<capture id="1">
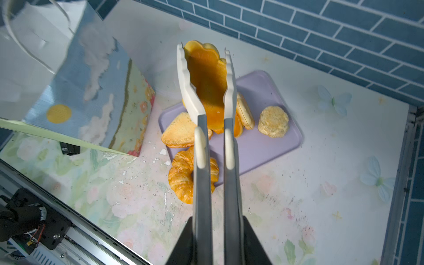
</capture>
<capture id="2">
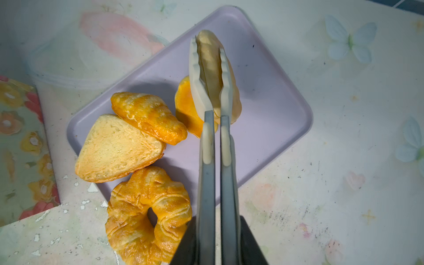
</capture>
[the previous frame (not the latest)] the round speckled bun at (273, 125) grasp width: 82 mm
